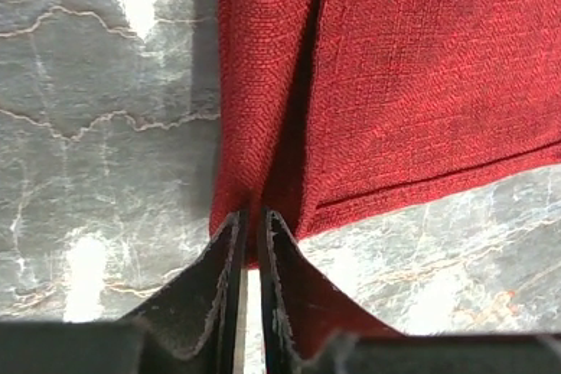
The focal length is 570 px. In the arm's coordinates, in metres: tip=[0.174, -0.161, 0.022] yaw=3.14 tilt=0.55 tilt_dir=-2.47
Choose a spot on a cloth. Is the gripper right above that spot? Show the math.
Cloth: pixel (466, 0)
Spot straight below the gripper: (242, 214)
Offset right in the picture ≈ 0.072 m
Offset up in the picture ≈ 0.048 m
Picture right, in the arm's axes = (cos(yaw), sin(yaw)) = (cos(3.14), sin(3.14)) = (-1.000, 0.002)
Picture up, in the arm's axes = (-sin(yaw), cos(yaw)) = (-0.002, -1.000)
Move = offset right × picture right + offset up × picture up = 0.072 × (-1.000, 0.002) + 0.048 × (-0.002, -1.000) = (-0.072, -0.048) m
Target = tip + move = (0.174, -0.161) + (-0.072, -0.048) = (0.102, -0.209) m
Distance to move = √((-0.072)² + (-0.048)²) = 0.087 m
Lined up (within 0.02 m)? 0.087 ≥ 0.02, so no
